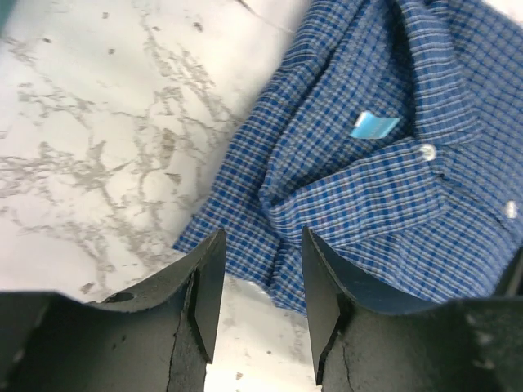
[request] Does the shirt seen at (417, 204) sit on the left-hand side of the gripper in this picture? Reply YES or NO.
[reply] NO.
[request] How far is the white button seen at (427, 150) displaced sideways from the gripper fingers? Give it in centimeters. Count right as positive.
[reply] 10.6
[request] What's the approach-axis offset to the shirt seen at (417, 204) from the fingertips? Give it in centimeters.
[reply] 4.3
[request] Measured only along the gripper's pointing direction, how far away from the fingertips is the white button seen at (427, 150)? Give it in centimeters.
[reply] 7.3
